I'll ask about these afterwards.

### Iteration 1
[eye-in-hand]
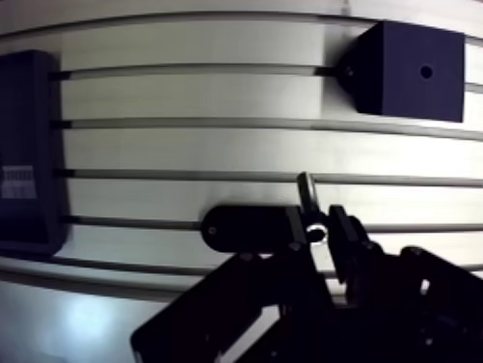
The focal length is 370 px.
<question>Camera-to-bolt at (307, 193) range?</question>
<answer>The distance between the lens and the bolt at (307, 193) is 189 millimetres.</answer>
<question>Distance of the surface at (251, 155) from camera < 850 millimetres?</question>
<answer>Yes</answer>
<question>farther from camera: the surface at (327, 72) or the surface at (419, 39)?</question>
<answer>Between the surface at (327, 72) and the surface at (419, 39), the object deeper in the scene is the surface at (327, 72).</answer>

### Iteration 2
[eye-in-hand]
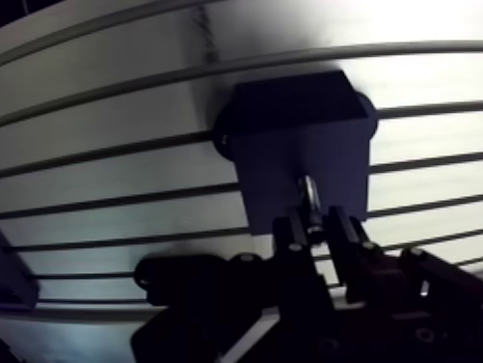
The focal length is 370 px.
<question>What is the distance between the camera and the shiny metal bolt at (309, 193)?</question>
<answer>Looking through the camera, the shiny metal bolt at (309, 193) is about 195 millimetres away.</answer>
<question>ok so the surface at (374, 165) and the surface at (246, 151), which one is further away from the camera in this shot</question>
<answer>Comparing the surface at (374, 165) with the surface at (246, 151), the object at greater depth is the surface at (374, 165).</answer>
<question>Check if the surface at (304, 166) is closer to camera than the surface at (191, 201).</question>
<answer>Yes</answer>
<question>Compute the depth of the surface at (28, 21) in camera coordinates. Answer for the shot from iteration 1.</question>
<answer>The distance from the camera to the surface at (28, 21) comes out to 319 millimetres.</answer>
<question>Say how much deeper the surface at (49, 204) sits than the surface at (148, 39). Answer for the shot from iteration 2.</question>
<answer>The extra depth of the surface at (49, 204) over the surface at (148, 39) is 92 millimetres.</answer>
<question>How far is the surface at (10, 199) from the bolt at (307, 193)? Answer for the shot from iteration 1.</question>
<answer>The 3D distance between the surface at (10, 199) and the bolt at (307, 193) comes to 337 millimetres.</answer>
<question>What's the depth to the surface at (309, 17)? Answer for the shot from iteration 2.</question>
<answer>Seen from the camera, the surface at (309, 17) lies at a depth of 215 millimetres.</answer>
